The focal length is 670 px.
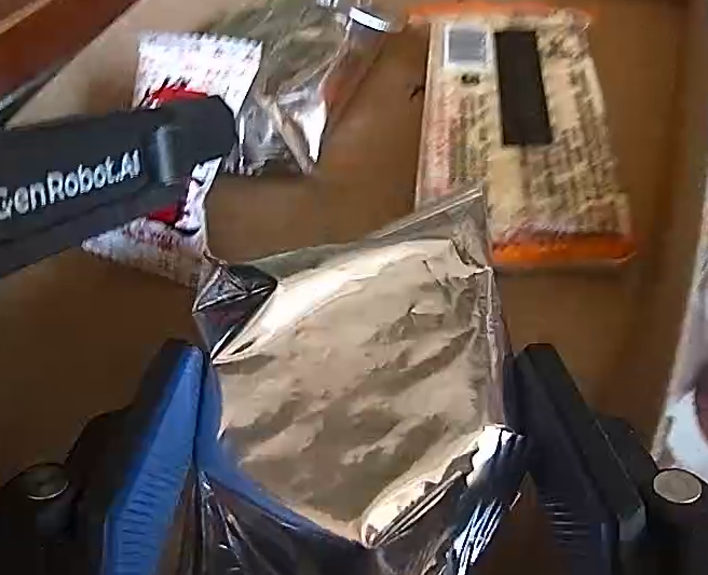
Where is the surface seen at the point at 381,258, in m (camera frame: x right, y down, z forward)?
(0.005, -0.005, 0.125)

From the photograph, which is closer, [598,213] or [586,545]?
[586,545]

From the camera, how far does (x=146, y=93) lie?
186 millimetres

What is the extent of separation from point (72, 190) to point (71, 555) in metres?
0.049

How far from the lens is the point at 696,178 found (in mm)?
149

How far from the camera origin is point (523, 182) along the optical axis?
0.548ft

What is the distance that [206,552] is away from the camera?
98mm

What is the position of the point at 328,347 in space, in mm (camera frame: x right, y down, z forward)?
(-4, 11, 115)

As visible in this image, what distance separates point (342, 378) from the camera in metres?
0.111

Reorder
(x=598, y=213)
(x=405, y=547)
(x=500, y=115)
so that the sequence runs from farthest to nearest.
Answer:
(x=500, y=115) > (x=598, y=213) > (x=405, y=547)

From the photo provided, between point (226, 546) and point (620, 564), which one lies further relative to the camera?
point (226, 546)

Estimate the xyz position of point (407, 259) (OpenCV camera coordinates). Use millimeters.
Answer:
(10, -5, 125)

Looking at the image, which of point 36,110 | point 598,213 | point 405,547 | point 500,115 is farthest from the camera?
point 36,110

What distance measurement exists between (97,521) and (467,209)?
9.1 centimetres

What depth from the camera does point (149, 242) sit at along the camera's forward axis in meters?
0.189

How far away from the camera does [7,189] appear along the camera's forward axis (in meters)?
0.077

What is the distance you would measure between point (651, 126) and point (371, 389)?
5.97 inches

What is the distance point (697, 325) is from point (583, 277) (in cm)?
3.5

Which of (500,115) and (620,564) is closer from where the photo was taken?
(620,564)

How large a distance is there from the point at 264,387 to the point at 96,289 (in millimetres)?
109

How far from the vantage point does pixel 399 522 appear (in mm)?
97

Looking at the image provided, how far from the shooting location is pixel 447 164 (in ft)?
0.573

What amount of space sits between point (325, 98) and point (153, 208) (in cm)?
12.2
